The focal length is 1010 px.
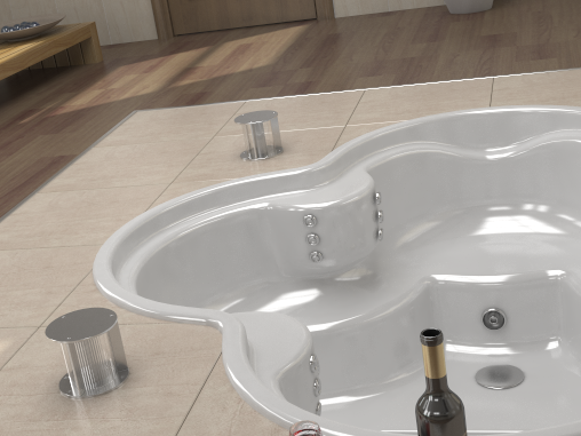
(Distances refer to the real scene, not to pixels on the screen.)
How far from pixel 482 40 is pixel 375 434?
317cm

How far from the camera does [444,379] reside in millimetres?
1443

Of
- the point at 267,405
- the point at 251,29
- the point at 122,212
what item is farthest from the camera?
the point at 251,29

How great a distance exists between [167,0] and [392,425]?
11.9 ft

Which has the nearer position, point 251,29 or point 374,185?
point 374,185

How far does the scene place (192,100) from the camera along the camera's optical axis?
14.3 feet

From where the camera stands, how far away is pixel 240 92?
4.38 m

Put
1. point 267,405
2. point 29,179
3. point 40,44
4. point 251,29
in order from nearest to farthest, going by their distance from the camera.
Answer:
point 267,405, point 29,179, point 40,44, point 251,29

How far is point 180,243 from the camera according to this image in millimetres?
3014

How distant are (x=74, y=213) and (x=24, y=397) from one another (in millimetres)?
1152

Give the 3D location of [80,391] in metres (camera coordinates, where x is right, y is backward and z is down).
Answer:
(-0.43, -2.04, 0.35)

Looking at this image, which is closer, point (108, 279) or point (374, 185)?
point (108, 279)

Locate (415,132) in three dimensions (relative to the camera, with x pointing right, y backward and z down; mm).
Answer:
(426, -3487, -293)

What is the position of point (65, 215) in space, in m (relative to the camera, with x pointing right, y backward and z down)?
(-0.71, -3.15, -0.01)

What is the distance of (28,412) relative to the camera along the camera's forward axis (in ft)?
6.64

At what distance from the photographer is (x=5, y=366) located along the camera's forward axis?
2.23 meters

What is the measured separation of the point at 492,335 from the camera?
326 cm

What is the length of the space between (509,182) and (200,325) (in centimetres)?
158

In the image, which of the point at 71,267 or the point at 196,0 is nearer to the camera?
the point at 71,267

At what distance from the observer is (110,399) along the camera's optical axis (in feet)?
6.64

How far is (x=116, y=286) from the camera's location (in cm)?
251

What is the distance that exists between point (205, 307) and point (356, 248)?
0.50 m

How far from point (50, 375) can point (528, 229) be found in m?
1.89
